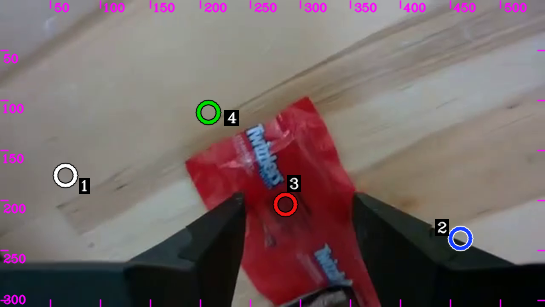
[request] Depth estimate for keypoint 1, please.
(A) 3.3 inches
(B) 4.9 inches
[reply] B
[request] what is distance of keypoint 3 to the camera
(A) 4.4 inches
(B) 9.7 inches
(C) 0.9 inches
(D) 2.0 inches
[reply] A
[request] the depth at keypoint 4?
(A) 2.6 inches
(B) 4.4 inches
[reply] B
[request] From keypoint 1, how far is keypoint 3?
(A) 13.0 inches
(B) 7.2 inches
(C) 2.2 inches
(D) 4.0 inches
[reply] D
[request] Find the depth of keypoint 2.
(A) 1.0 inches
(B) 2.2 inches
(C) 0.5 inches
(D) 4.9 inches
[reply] D
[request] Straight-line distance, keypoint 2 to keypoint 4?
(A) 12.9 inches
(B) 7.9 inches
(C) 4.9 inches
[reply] C
